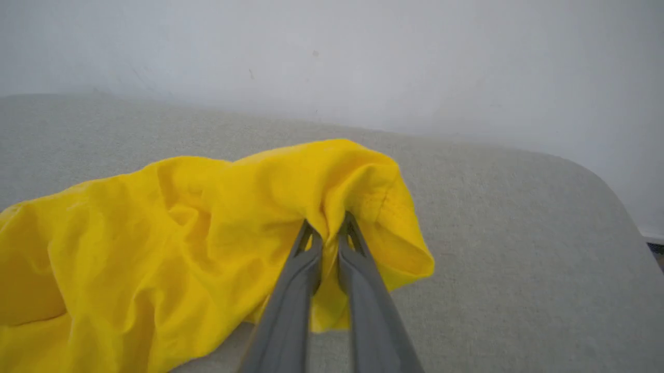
Operator: Who is nearer to the camera, the point at (x=129, y=149) or the point at (x=560, y=350)? Format: JSON
Robot: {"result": "point at (x=560, y=350)"}
Operator: What's the depth of the point at (x=391, y=128) in this frame, in centimeters? Format: JSON
Robot: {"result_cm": 49.0}
Operator: 60 cm: is the point at (x=544, y=184) farther than that from the camera? Format: JSON
Robot: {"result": false}
Operator: I need to know which is nearer the camera, the point at (x=563, y=311) or the point at (x=48, y=342). Format: JSON
Robot: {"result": "point at (x=48, y=342)"}
Operator: Measure the point at (x=544, y=184) to the point at (x=560, y=350), straight line. Report lengths in centimeters. Format: JSON
Robot: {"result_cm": 19.8}
